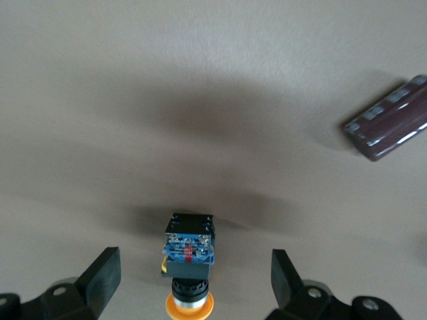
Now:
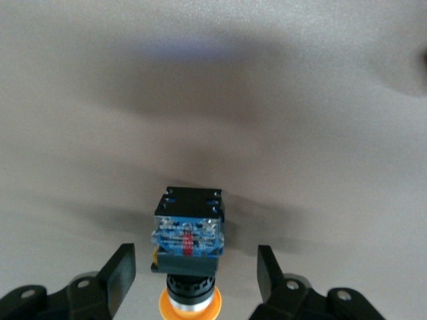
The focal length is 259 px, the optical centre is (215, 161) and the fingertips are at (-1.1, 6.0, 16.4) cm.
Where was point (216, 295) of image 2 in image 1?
[209, 298]
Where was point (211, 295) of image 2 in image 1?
[206, 295]
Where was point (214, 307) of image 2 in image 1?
[208, 305]
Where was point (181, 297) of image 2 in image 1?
[183, 296]
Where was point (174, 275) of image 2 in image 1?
[178, 279]
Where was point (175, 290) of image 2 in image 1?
[178, 290]
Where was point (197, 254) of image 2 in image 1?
[195, 261]
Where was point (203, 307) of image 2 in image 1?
[200, 305]
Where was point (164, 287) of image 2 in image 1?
[170, 288]
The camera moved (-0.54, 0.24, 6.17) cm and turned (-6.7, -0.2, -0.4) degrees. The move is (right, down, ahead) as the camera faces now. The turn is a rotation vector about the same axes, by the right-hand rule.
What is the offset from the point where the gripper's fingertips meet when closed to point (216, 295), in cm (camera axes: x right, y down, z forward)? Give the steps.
Same point in image 1: (209, 298)
Lens distortion: small
Without the rotation = (209, 298) rotated by (6.7, 0.2, 0.4) degrees = (209, 261)
Shift in y = 261 - 295 = -34 px
Pixels from centre = 261 - 161 = 100 px
Depth = (focal length * move down - pixels from centre * move ahead) / shift = (259 * 0.24 - 100 * 6.17) / (-34) = (62.16 - 617) / (-34) = -554.84 / (-34) = 16.3 cm
Right of the camera ~ 0.1 cm
Down from the camera ~ 8.6 cm
From the fingertips = (right, down, depth) - fingertips = (0.1, 8.6, 16.3) - (-1.1, 6.0, 16.4) = (1.2, 2.6, -0.1) cm
If I closed now, would that point be between the fingertips? no
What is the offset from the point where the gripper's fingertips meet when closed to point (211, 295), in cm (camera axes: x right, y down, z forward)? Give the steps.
Same point in image 1: (206, 295)
Lens distortion: small
Without the rotation = (206, 295) rotated by (6.7, 0.2, 0.4) degrees = (207, 259)
Shift in y = 259 - 295 = -36 px
Pixels from centre = 259 - 161 = 98 px
Depth = (focal length * move down - pixels from centre * move ahead) / shift = (259 * 0.24 - 98 * 6.17) / (-36) = (62.16 - 604.66) / (-36) = -542.5 / (-36) = 15.1 cm
Right of the camera = (x - centre x) * depth / focal length = (211 - 215) * 15.1 / 259 = -0.2 cm
Down from the camera = (y - centre y) * depth / focal length = (295 - 161) * 15.1 / 259 = 7.8 cm
From the fingertips = (right, down, depth) - fingertips = (-0.2, 7.8, 15.1) - (-1.1, 6.0, 16.4) = (0.9, 1.8, -1.3) cm
If I closed now, would that point be between the fingertips? maybe
